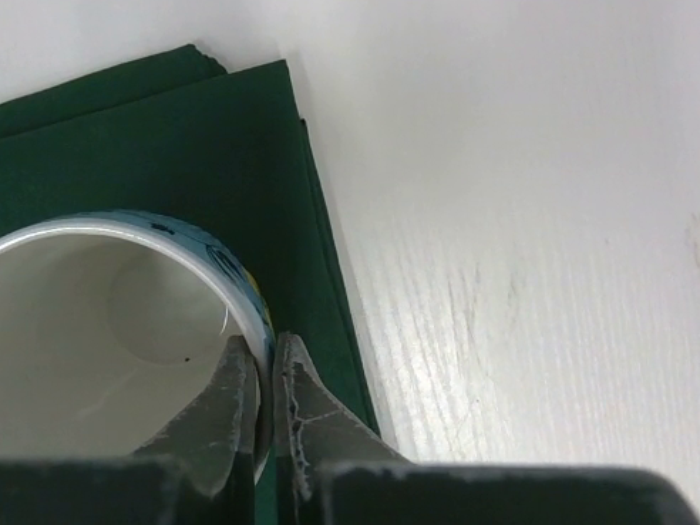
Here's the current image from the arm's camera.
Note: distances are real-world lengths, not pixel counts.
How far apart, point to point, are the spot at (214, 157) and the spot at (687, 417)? Just about 21.1 centimeters.
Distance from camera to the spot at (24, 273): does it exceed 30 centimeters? Nope
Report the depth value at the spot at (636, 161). Roughly 24.2 centimeters.
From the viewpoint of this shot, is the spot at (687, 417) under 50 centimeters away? Yep
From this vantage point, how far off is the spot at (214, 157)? Maybe 22.1 centimeters.
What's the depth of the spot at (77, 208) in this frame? I'd say 22.0 centimeters.
